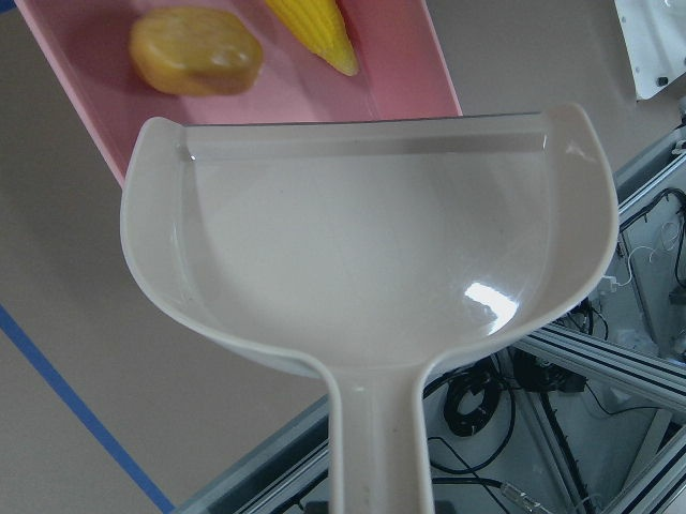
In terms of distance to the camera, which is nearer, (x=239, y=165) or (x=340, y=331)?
(x=340, y=331)

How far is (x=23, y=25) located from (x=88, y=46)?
0.042 meters

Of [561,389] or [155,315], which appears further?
[561,389]

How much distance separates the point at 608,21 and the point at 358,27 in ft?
1.099

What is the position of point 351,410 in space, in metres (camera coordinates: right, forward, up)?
(0.002, 0.149, -0.045)

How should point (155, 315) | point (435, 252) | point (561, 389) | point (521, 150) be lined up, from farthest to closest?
point (561, 389)
point (155, 315)
point (521, 150)
point (435, 252)

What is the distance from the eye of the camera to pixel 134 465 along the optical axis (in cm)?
42.0

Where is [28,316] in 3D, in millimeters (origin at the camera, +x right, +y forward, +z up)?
(-235, 370, -42)

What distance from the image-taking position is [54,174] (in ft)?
1.189

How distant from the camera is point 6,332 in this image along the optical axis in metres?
0.366

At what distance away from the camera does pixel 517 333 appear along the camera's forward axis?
0.566ft

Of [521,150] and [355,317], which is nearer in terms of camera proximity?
[355,317]

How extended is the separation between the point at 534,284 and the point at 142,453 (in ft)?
1.171

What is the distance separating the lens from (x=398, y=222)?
252 millimetres

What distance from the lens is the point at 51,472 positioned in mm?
394

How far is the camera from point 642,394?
109.7cm

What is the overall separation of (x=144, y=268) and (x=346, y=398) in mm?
101

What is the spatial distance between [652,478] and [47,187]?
0.955 meters

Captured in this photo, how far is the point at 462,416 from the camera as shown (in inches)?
61.69

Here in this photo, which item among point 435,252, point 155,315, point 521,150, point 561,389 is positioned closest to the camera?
point 435,252

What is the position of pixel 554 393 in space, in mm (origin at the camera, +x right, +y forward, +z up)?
(738, 1743, -468)

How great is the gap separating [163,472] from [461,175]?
36.0cm

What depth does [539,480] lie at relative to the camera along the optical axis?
1779 millimetres
